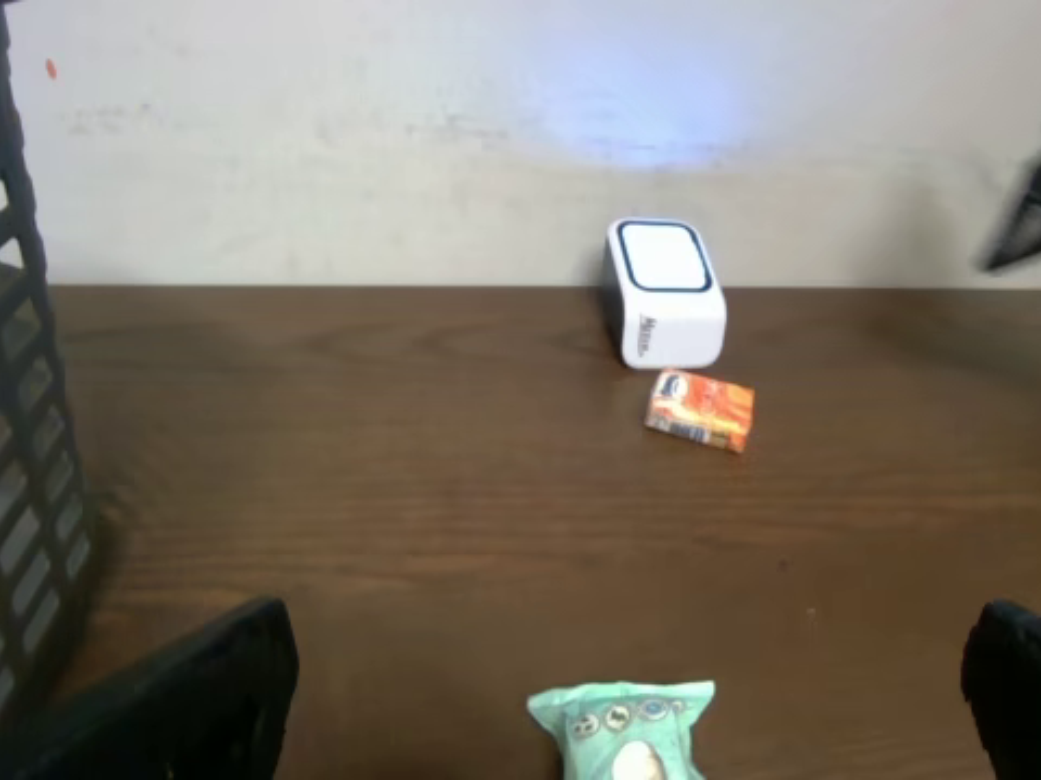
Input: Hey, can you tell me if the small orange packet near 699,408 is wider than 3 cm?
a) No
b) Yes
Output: b
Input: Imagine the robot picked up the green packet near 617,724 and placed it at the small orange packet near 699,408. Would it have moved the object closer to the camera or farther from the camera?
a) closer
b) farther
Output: b
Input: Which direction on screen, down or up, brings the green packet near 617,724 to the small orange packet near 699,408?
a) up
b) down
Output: a
